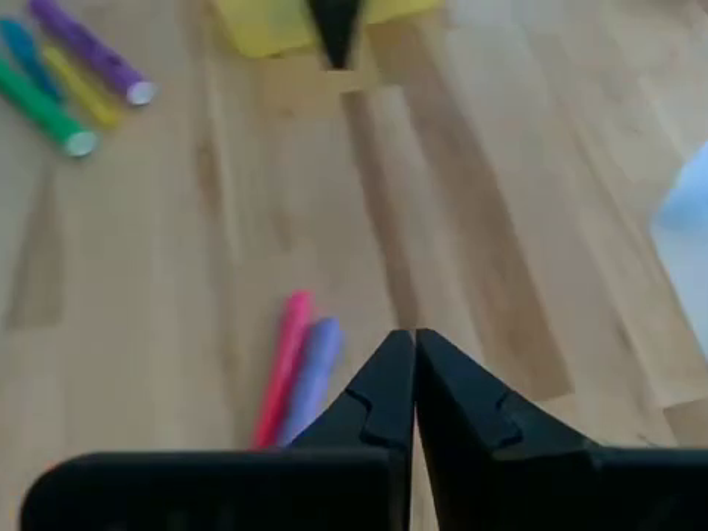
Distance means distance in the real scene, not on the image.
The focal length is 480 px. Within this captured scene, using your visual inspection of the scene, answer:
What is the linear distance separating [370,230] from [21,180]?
0.732ft

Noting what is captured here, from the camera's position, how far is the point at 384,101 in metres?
0.335

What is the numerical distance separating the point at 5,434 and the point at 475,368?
0.877ft

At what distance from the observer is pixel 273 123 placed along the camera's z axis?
326 millimetres

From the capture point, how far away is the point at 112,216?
0.296 meters

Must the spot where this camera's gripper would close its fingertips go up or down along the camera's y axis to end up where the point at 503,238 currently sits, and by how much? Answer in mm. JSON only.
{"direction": "up", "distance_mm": 35}

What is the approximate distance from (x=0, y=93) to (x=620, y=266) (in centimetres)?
42.6

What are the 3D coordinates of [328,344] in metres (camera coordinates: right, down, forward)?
(-0.013, 0.041, 0.252)

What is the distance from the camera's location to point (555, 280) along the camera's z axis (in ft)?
0.928

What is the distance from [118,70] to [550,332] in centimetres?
32.5

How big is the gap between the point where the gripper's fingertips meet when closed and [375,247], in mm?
184

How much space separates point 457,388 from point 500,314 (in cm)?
21.3

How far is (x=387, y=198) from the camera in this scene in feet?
0.996

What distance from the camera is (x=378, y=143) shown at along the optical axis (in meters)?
0.320

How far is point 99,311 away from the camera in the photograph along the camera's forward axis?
0.273m

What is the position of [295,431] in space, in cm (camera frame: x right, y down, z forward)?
(-2.8, 8.2, 23.6)

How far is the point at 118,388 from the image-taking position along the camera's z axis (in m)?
0.256

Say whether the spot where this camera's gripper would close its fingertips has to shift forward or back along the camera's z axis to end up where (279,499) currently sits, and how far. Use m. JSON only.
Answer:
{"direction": "back", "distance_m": 0.073}

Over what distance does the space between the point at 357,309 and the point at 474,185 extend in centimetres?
11.4

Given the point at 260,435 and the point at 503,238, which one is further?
the point at 503,238

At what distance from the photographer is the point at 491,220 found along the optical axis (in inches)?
11.74

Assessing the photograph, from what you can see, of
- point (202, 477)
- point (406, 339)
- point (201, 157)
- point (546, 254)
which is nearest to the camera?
point (202, 477)

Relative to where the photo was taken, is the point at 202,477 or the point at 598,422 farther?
the point at 598,422

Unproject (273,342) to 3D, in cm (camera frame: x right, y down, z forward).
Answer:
(-4.4, 4.3, 26.6)

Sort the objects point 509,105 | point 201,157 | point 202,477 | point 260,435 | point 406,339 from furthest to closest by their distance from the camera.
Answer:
point 509,105 > point 201,157 > point 260,435 > point 406,339 > point 202,477

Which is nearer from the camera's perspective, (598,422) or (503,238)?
(598,422)

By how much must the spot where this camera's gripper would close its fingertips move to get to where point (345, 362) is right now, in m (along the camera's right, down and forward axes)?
(-0.019, 0.035, 0.154)
